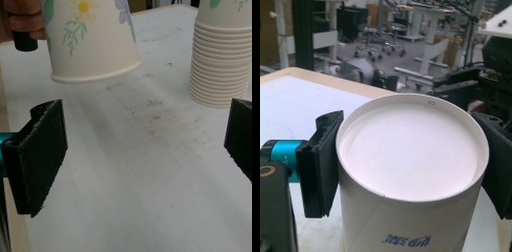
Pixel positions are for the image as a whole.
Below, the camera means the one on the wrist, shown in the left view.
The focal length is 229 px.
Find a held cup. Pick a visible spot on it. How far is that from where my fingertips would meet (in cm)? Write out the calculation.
Where the fingertips would meet: at (145, 138), depth ≈ 11.2 cm
Held cup: at (89, 36), depth ≈ 13.8 cm
Forward = object depth - fingertip depth = 13.8 - 11.2 = 2.6 cm
Right of the fingertips ≈ -3.2 cm
Down from the fingertips ≈ -6.1 cm
Distance = √(forward² + right² + down²) = √(2.6² + (-3.2)² + (-6.1)²) = 7.4 cm
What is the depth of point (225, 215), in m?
0.18
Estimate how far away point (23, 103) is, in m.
0.32
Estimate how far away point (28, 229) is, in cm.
18.1
